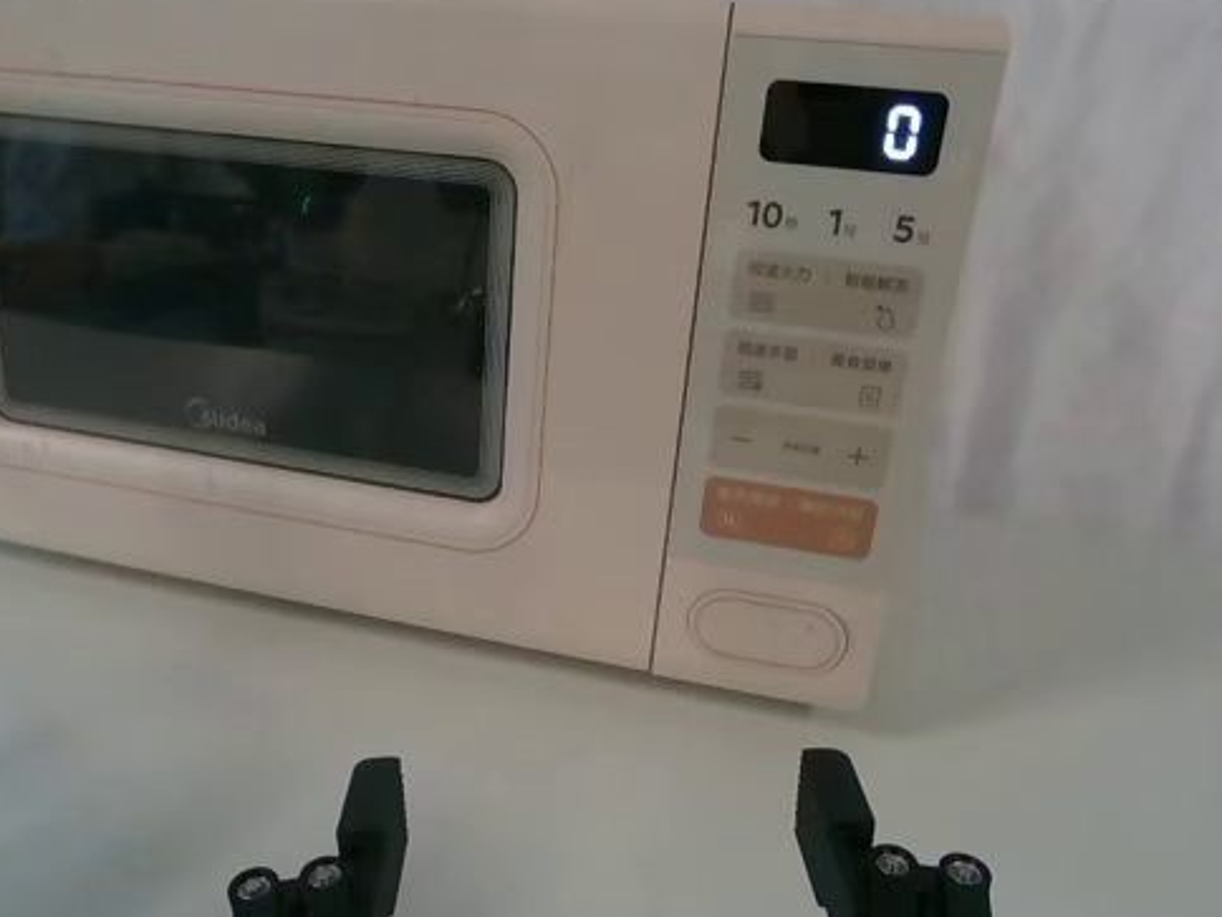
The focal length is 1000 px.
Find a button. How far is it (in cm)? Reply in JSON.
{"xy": [773, 630], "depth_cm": 36.2}
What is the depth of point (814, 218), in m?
0.307
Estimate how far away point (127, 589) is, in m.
0.430
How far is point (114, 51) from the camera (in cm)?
34.0
